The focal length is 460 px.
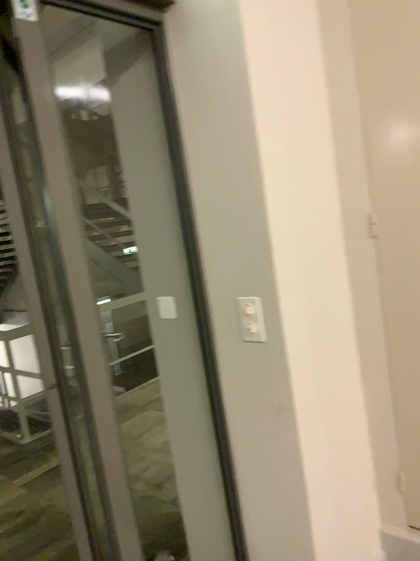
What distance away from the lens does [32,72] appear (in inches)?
44.3

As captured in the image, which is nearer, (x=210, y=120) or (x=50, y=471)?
(x=210, y=120)

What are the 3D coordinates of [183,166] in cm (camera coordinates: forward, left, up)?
(153, 8, 36)

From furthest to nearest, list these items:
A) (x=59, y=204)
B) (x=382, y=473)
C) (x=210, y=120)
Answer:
(x=382, y=473)
(x=210, y=120)
(x=59, y=204)

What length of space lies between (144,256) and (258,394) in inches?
25.4

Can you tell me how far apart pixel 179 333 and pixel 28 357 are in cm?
248

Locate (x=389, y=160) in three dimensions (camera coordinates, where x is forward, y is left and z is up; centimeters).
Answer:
(153, -59, 38)

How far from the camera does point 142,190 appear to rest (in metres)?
1.70

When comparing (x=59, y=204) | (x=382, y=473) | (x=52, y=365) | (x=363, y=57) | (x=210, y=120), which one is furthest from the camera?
(x=382, y=473)

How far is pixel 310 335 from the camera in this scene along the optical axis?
1.41m

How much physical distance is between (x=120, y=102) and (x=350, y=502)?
159 cm

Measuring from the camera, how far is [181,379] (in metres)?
1.75

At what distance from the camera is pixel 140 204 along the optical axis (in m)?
1.72

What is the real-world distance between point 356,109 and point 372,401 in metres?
1.04

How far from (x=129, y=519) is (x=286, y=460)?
51 centimetres

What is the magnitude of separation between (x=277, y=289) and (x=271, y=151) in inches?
15.5

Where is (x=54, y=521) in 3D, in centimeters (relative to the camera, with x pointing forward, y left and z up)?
(251, 83, -133)

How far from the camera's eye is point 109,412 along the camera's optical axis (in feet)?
4.10

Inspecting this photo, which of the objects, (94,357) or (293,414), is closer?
(94,357)

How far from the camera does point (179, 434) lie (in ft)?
5.90

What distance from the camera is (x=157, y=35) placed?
1499 mm

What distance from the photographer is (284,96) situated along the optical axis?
4.38ft

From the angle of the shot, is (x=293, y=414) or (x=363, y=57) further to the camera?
(x=363, y=57)
